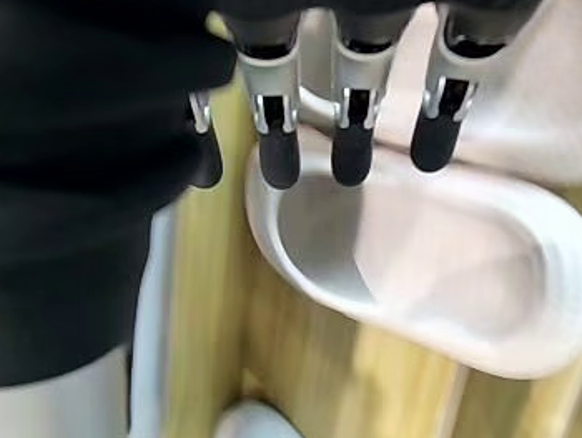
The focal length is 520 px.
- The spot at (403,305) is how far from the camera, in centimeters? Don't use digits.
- Twenty-nine centimetres
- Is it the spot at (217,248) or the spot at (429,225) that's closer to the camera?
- The spot at (429,225)
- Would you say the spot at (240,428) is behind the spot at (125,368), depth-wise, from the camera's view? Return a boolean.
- True
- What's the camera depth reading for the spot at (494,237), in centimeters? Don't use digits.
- Twenty-six centimetres
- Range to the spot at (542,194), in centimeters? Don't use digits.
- Twenty-five centimetres
